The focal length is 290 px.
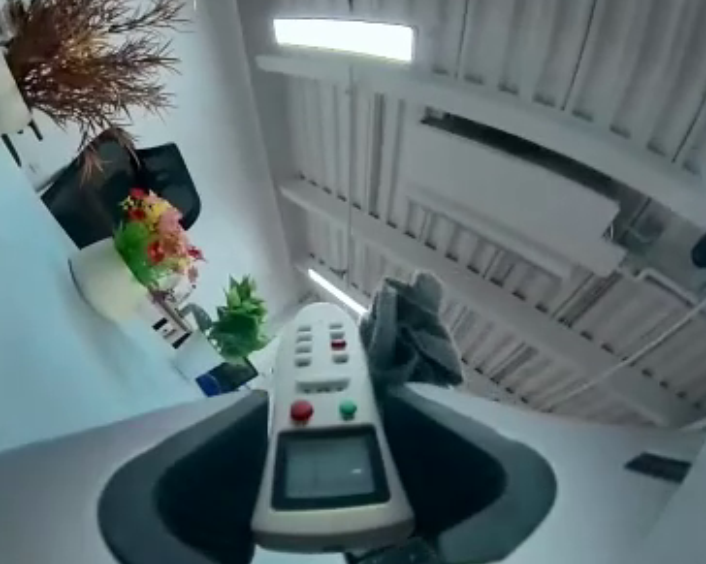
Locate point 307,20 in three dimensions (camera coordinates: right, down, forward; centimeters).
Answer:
(-29.7, -185.1, 157.6)

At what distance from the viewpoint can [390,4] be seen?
1.719m

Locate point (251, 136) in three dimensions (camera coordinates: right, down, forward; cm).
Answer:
(-126.2, -179.8, 321.9)

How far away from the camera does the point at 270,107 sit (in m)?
3.164

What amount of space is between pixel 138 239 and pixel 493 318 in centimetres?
336.4

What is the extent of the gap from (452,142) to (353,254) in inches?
108.48

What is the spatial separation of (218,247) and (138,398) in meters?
3.871

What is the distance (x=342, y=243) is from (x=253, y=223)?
1.426 meters

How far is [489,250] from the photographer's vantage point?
2937 millimetres

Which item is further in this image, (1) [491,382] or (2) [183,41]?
(1) [491,382]

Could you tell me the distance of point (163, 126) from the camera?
2345 millimetres

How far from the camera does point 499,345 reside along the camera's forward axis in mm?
3867

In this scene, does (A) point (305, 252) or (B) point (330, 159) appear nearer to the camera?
(B) point (330, 159)

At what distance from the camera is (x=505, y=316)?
3.027 metres

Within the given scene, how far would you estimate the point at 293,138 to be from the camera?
3625mm

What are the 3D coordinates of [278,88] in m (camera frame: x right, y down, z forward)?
(-0.908, -2.397, 3.072)

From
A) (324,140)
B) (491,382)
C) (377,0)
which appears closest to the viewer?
(377,0)

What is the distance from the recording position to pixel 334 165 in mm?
3539

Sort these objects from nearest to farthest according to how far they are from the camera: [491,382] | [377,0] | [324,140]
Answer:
[377,0], [324,140], [491,382]

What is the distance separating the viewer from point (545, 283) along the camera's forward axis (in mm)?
2749

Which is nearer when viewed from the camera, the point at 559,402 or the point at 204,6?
the point at 204,6

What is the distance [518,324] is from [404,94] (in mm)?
2556

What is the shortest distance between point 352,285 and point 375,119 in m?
3.091
